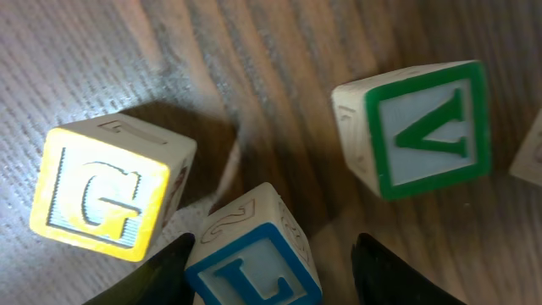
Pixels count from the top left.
claw tip to the block @ (117, 160) distance:
5.6 centimetres
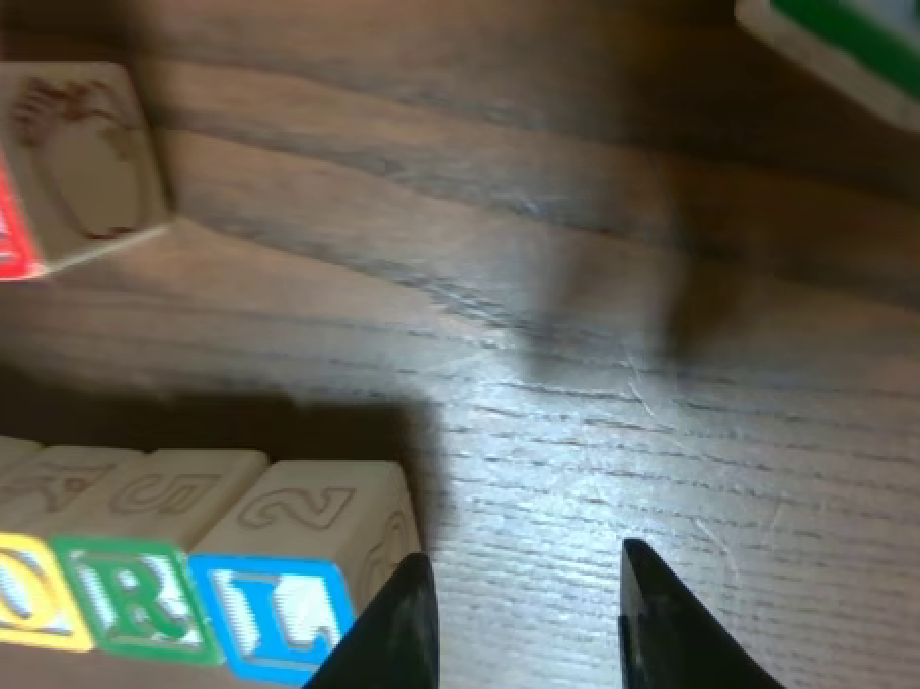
claw tip to the block @ (13, 173) distance:
9.3 centimetres
